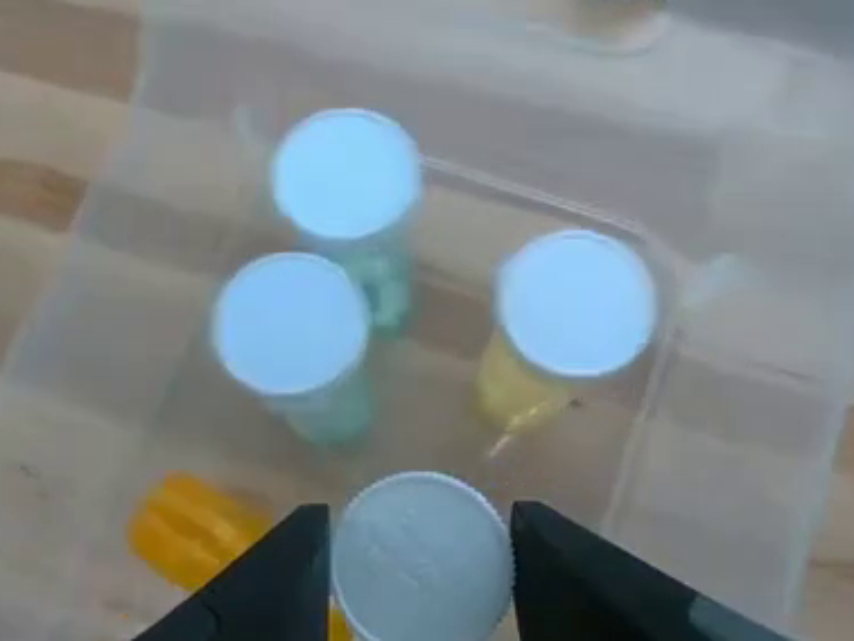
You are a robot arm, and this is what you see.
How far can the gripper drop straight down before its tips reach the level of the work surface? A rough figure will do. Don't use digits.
seventy-five millimetres
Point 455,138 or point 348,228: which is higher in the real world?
point 348,228
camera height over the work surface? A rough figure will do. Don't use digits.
one hundred eighty-six millimetres
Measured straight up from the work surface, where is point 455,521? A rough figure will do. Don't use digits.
eighty-three millimetres
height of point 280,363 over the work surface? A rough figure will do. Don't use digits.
sixty-seven millimetres
